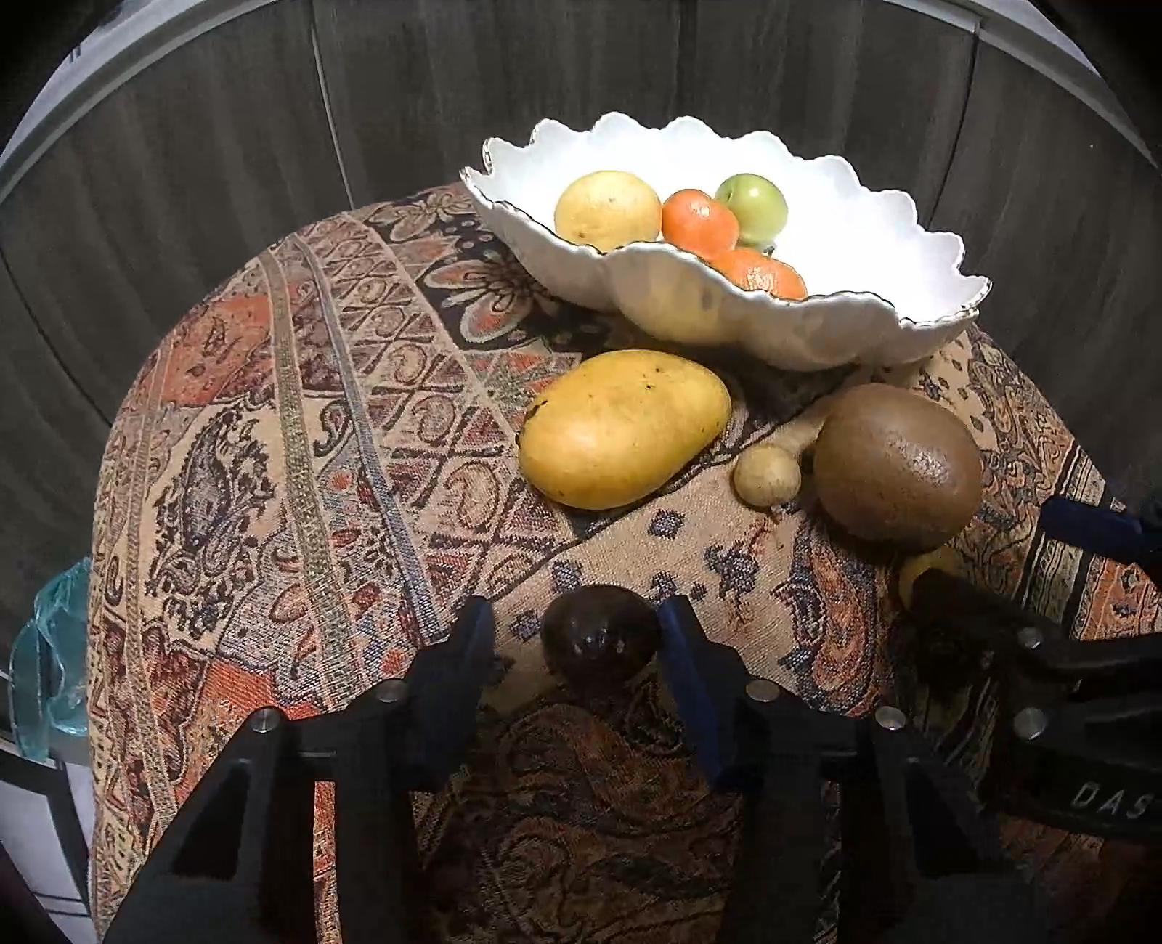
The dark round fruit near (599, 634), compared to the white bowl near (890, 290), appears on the left side in the image.
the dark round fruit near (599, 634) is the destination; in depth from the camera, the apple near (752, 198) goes closer
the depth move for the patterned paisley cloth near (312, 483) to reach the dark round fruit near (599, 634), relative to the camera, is closer
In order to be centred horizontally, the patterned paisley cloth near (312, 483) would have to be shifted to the right.
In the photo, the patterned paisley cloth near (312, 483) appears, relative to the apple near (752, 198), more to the left.
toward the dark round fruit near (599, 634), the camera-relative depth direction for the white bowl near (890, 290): closer
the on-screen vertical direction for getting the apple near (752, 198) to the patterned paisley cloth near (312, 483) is down
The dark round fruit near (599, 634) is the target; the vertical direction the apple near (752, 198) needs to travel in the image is down.
